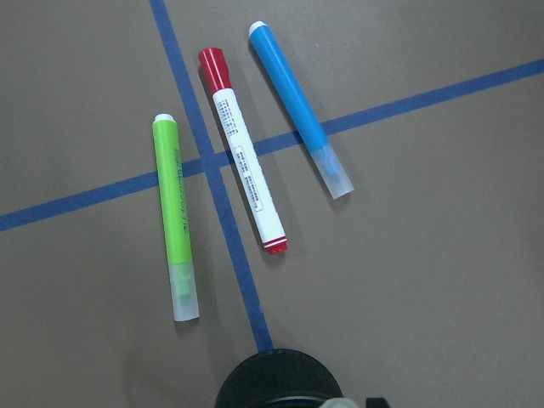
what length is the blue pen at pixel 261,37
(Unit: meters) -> I make the blue pen at pixel 261,37 about 0.133m.
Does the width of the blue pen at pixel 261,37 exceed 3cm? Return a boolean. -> false
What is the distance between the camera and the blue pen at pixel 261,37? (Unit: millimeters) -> 268mm, roughly.
